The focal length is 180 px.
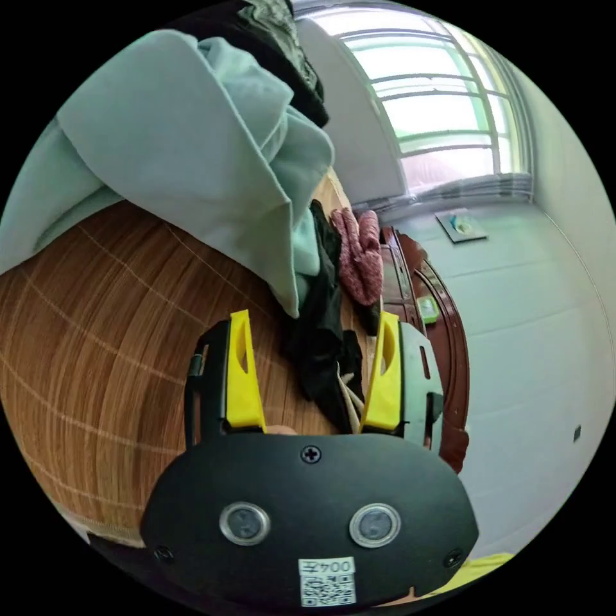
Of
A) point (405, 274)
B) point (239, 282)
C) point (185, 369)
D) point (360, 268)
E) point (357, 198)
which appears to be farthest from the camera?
point (357, 198)

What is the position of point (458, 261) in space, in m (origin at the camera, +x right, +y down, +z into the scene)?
(1.488, -0.527, 1.423)

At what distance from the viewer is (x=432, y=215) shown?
189.5cm

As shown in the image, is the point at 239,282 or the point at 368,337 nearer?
the point at 239,282

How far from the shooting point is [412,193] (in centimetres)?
185.8

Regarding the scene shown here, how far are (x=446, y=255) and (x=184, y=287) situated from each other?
7.085 ft

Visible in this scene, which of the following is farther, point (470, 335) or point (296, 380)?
point (470, 335)

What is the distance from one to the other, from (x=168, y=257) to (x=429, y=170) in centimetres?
282.6

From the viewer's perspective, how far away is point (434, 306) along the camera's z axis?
1.243 metres

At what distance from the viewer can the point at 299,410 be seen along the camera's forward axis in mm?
297

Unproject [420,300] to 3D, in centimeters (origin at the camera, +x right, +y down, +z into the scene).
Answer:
(88.7, -10.6, 131.0)

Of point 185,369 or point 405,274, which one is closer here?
point 185,369

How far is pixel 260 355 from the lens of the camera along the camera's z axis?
0.823ft

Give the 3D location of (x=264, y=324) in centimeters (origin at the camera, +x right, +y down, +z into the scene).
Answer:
(-7.2, 1.6, 27.4)

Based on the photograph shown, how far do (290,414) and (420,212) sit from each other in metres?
2.752

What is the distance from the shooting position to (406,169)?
5.460ft

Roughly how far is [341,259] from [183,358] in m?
0.543

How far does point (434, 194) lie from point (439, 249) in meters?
0.868

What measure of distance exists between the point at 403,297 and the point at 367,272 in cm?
86.1

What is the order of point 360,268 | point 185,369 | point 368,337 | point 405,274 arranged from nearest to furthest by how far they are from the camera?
1. point 185,369
2. point 360,268
3. point 368,337
4. point 405,274

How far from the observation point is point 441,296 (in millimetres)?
1291

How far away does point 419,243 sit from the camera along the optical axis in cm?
179.6

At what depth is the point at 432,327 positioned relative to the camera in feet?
3.923
